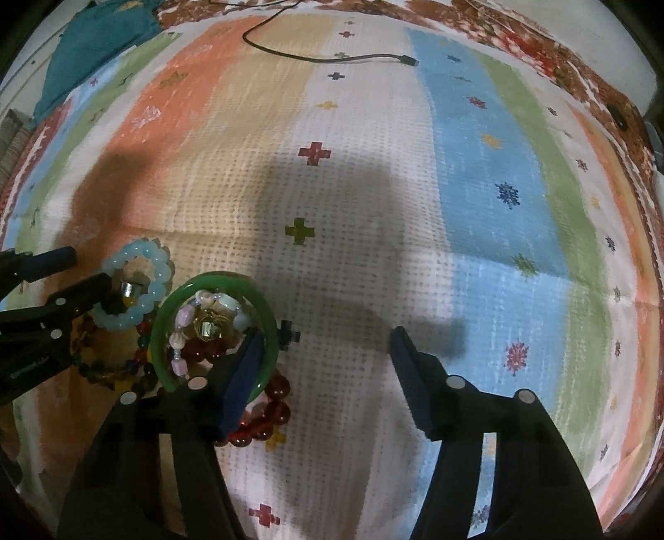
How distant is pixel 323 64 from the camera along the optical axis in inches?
7.60

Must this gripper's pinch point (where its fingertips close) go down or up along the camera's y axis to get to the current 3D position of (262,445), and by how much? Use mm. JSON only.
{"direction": "down", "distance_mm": 54}

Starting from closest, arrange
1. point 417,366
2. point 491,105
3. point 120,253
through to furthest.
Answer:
point 417,366 → point 120,253 → point 491,105

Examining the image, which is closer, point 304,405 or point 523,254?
point 304,405

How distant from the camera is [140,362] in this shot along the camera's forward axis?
0.12 metres

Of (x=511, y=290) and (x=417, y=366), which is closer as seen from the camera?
(x=417, y=366)

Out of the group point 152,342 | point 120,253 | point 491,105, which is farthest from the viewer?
point 491,105

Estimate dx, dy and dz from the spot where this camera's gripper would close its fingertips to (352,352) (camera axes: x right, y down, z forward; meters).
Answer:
(0.009, 0.003, -0.007)

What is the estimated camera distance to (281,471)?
10.3 centimetres

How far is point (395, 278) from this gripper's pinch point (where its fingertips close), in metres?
0.05

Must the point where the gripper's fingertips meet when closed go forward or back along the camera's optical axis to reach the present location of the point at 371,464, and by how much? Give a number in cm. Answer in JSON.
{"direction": "back", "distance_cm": 2.5}

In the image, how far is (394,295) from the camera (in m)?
0.13

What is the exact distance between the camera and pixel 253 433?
0.11 metres

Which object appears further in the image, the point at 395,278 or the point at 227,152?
the point at 227,152

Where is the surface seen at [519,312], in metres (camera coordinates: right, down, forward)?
(0.118, 0.026, 0.127)

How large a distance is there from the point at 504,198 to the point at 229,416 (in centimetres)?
20.5

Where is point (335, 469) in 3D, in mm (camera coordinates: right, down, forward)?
(2, 102, 104)

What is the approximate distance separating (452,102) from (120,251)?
0.30m

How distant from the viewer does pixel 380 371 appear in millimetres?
119

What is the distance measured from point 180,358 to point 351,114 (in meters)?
0.20

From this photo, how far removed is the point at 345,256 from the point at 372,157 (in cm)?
7.3

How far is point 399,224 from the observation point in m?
0.14

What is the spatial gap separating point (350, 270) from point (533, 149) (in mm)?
236

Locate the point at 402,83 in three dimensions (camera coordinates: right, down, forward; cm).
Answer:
(6.7, -17.7, 18.6)

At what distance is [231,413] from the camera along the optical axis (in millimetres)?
66

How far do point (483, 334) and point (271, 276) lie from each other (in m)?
0.12

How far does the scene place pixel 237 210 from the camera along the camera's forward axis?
0.468 feet
